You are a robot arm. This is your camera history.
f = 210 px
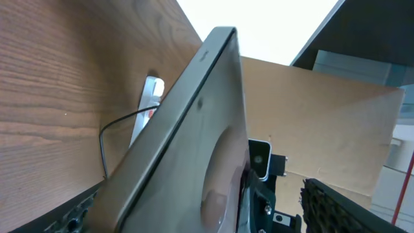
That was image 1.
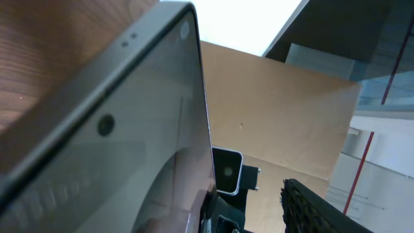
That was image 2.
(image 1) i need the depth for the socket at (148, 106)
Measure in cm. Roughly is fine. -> 50 cm.
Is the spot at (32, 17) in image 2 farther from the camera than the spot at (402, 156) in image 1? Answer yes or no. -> No.
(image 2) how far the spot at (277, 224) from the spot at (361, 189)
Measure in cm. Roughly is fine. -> 255 cm.
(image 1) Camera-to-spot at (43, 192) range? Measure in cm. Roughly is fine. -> 31 cm.
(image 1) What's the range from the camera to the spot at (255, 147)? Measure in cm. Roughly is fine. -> 23 cm.
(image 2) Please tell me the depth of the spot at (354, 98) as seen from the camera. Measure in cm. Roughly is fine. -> 82 cm.
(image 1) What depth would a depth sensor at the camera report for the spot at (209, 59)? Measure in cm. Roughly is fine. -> 7 cm.
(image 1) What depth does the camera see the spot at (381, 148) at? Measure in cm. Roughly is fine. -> 75 cm.
